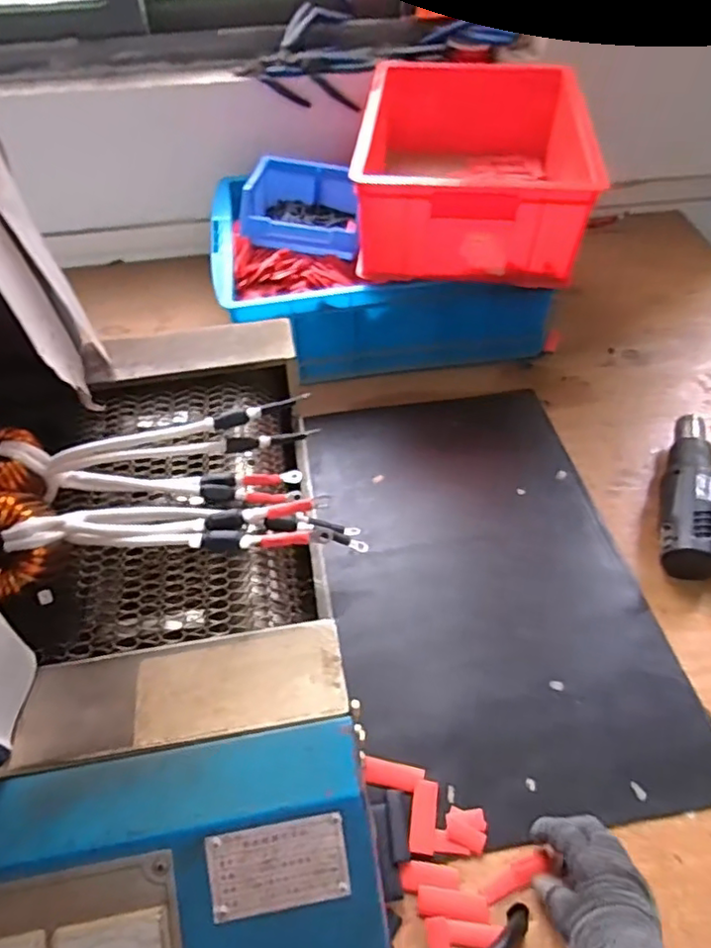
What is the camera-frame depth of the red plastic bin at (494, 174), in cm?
87.8
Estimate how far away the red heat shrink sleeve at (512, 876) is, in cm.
53.3
